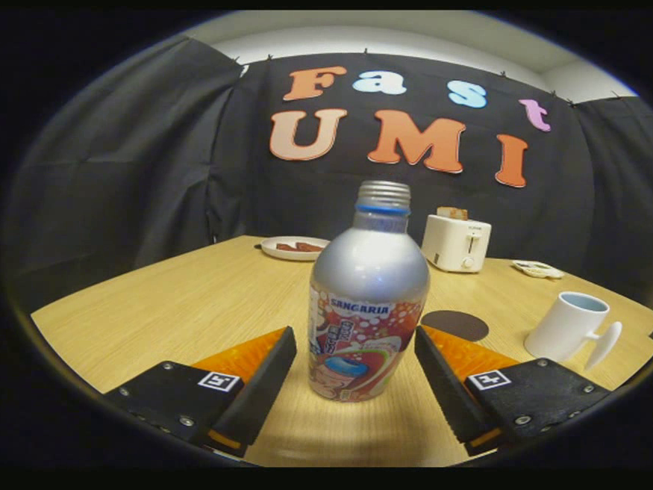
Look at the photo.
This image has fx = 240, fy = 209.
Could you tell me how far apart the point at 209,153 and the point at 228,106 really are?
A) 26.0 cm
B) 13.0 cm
A
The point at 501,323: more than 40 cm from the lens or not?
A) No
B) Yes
A
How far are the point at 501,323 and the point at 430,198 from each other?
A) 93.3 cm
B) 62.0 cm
B
